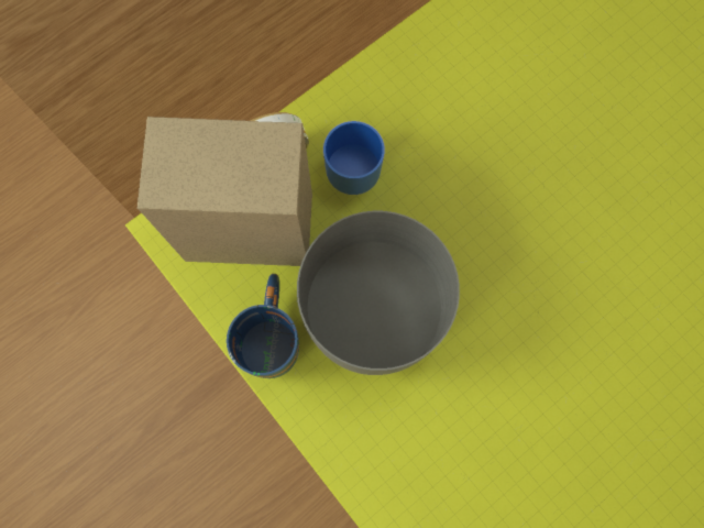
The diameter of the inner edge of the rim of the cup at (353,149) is 6.3 cm.
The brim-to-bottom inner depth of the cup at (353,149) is 5.8 cm.
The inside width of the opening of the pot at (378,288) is 15.9 cm.
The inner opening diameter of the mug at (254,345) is 6.8 cm.
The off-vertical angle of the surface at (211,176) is 90°.
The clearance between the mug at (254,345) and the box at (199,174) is 2.0 cm.
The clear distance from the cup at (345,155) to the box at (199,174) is 2.4 cm.
